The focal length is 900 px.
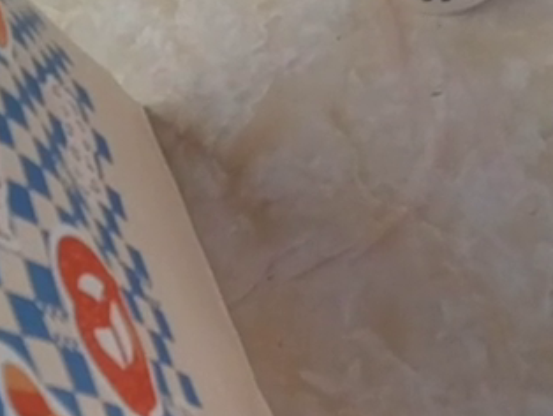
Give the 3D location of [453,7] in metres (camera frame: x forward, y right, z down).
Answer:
(0.415, 0.084, -0.095)

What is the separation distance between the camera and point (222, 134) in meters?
0.43

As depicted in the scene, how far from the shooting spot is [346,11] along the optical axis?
1.443ft

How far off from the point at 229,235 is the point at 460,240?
0.343ft

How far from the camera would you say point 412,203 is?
1.290 feet

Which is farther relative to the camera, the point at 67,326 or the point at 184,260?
the point at 184,260

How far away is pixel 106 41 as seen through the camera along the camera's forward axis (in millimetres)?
473

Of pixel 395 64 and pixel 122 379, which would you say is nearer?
pixel 122 379

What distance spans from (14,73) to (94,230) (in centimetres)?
5.3

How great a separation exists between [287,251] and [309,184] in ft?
0.11

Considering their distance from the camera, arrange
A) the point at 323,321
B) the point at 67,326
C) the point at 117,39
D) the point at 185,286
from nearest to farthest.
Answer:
the point at 67,326 → the point at 185,286 → the point at 323,321 → the point at 117,39

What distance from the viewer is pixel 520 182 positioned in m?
0.38

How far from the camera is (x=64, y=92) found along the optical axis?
0.30m

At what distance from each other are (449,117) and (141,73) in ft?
0.53

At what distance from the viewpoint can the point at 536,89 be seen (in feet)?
1.30

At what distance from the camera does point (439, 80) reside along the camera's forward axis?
41.1cm

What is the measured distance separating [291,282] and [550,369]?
0.382 ft

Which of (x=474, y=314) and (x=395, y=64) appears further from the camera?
(x=395, y=64)

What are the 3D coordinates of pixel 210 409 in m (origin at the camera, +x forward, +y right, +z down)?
(0.282, -0.021, 0.064)

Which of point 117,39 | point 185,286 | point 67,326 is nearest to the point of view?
point 67,326

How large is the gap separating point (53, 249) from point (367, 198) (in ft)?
0.67

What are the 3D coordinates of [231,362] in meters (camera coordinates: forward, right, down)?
(0.348, -0.017, 0.060)

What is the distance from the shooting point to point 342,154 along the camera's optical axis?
41.1cm
